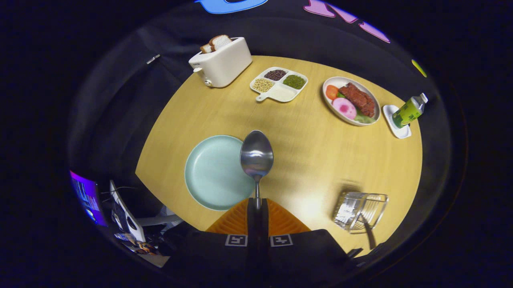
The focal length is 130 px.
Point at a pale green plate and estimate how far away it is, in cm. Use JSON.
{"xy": [219, 184], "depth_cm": 30.7}
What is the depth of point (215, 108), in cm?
39.5
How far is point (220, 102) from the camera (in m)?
0.400
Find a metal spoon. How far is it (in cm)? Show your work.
Position in the image: (257, 156)
Edges: (243, 170), (269, 170)
Apparent size = 269 − 243 = 26 px
True size ≈ 3.1 cm
Distance from the camera = focal length × true size / apparent size = 130 × 3.1 / 26 = 15.5 cm
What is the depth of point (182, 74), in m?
0.679
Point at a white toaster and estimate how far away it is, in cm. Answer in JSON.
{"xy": [218, 65], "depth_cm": 30.9}
